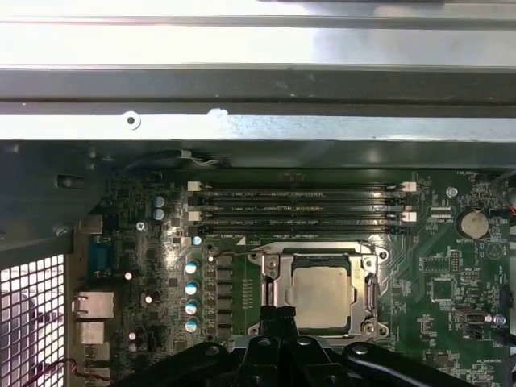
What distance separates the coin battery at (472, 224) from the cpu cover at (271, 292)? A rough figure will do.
15 cm or so.
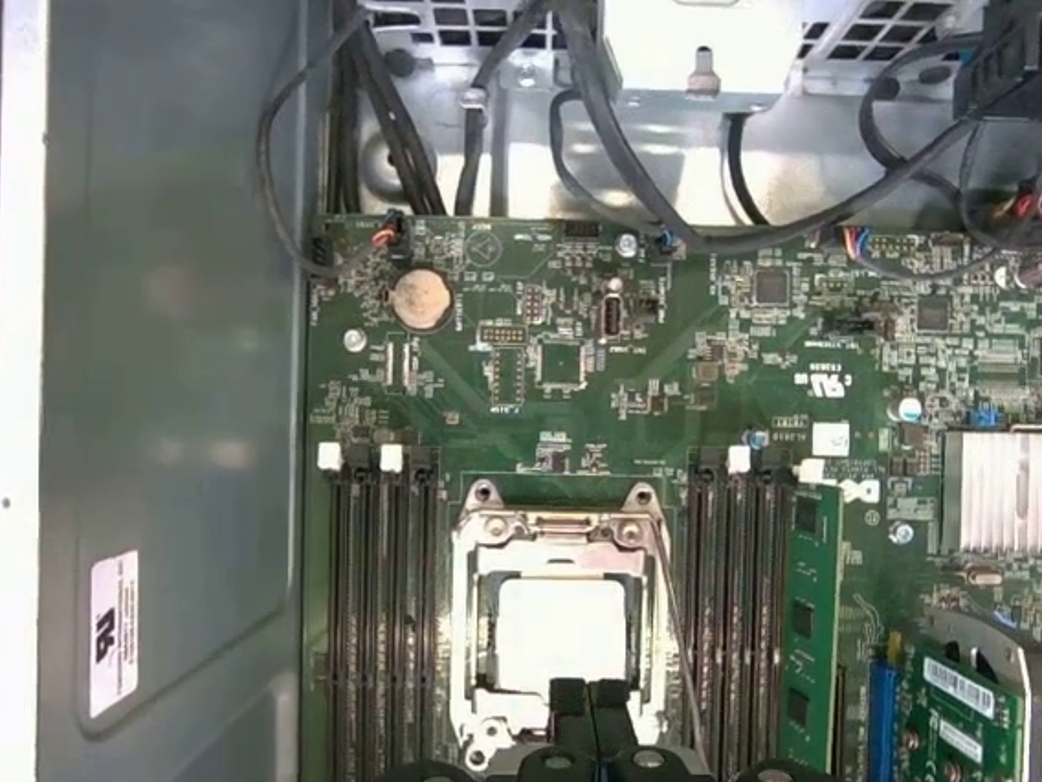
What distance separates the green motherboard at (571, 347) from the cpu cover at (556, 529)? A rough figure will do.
6 cm or so.
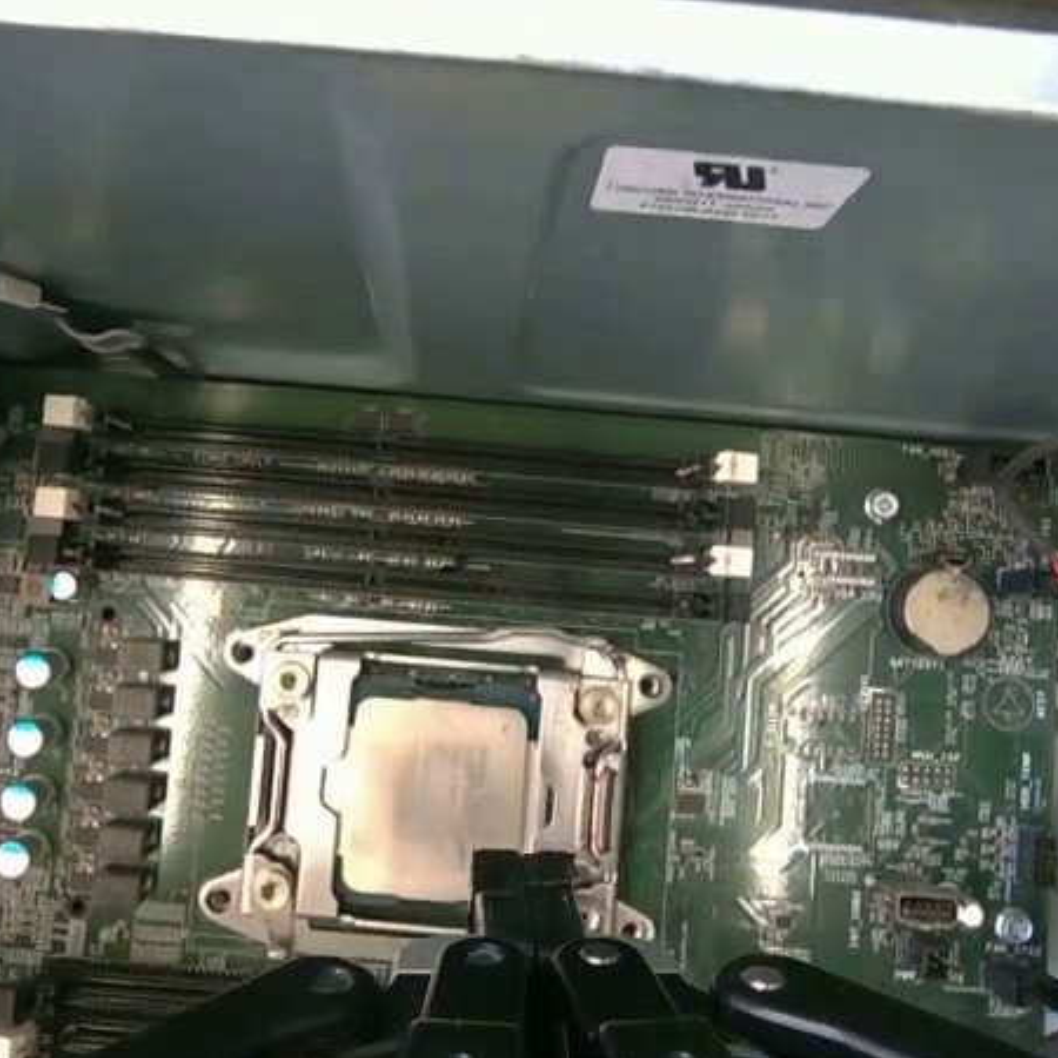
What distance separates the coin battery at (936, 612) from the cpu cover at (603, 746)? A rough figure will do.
8 cm or so.
